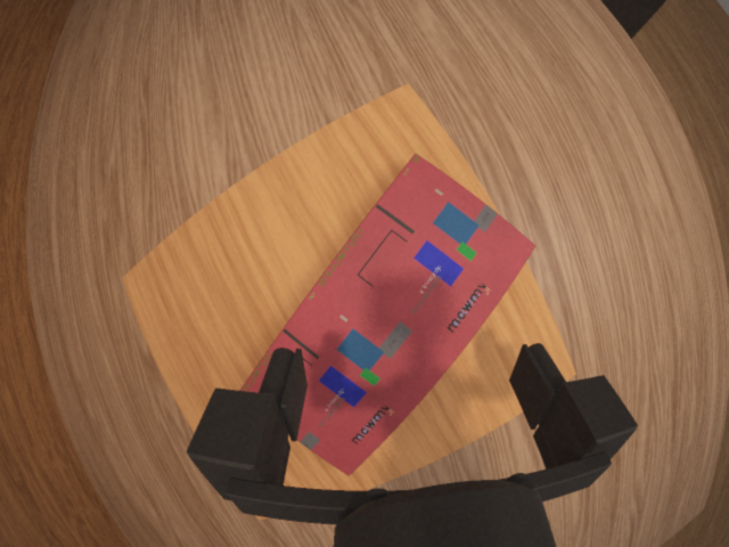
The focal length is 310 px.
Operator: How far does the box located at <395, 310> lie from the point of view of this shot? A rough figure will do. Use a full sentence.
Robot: The estimated depth of the box located at <395, 310> from the camera is 207 millimetres.
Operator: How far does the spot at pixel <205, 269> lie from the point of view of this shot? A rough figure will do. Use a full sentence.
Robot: The estimated depth of the spot at pixel <205, 269> from the camera is 246 millimetres.
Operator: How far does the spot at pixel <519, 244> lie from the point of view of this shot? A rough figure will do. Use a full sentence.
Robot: The estimated depth of the spot at pixel <519, 244> from the camera is 200 millimetres.
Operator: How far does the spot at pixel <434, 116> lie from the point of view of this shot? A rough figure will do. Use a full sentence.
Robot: The estimated depth of the spot at pixel <434, 116> from the camera is 230 millimetres.
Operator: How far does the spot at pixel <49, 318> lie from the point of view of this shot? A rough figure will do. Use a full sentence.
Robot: The estimated depth of the spot at pixel <49, 318> from the camera is 273 millimetres.
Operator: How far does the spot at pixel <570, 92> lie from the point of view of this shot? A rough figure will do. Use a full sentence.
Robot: The estimated depth of the spot at pixel <570, 92> from the camera is 218 millimetres.
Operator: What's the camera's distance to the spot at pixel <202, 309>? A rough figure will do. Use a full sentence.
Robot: Along the camera's viewing axis, the spot at pixel <202, 309> is 245 millimetres out.
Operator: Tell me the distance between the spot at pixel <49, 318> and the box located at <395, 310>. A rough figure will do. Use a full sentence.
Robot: The vector from the spot at pixel <49, 318> to the box located at <395, 310> has a length of 474 millimetres.
